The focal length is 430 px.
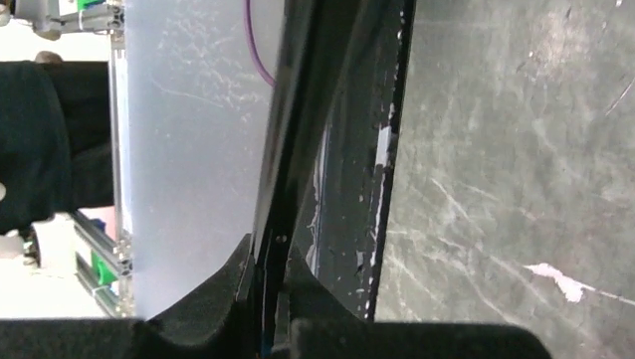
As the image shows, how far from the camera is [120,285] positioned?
754mm

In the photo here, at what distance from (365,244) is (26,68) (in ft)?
3.04

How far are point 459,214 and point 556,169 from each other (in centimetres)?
6.7

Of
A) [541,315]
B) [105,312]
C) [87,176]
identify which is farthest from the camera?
[87,176]

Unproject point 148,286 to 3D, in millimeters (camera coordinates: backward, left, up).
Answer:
(-695, 281, -179)

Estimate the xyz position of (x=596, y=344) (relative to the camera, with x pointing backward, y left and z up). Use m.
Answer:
(-0.248, -0.156, -0.093)

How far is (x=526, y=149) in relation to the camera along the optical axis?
0.866 feet

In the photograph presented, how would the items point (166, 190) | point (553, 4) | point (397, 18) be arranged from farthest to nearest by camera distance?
point (166, 190) → point (397, 18) → point (553, 4)

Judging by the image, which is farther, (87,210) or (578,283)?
(87,210)

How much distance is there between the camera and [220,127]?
486 mm

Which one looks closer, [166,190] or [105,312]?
[166,190]

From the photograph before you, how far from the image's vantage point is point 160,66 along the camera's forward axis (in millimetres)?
577

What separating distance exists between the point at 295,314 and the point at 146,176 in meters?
0.63

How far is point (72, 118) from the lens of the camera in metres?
0.96

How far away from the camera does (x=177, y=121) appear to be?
1.834ft

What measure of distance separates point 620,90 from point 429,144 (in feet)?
0.36

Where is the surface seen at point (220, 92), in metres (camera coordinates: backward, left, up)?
(-0.478, 0.109, 0.096)

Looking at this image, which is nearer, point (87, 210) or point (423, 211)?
point (423, 211)

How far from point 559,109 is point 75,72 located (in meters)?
1.04

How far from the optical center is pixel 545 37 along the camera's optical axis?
9.87 inches

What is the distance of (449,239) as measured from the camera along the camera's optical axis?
305 millimetres

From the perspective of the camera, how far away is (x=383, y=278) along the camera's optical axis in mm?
349

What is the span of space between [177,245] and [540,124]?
1.611ft
